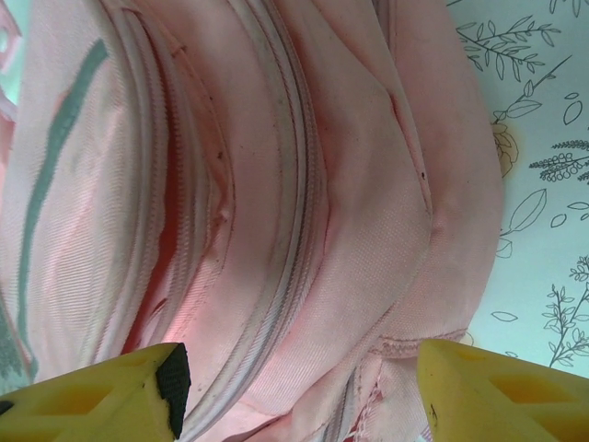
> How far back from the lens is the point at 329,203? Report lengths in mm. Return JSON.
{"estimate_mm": 120}
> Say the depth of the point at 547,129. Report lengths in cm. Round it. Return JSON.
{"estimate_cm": 14}
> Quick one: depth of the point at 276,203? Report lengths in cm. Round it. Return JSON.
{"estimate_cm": 12}
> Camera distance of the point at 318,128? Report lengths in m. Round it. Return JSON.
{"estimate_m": 0.12}
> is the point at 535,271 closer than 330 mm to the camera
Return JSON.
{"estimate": true}
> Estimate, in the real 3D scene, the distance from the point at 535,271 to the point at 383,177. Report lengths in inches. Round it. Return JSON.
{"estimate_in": 3}
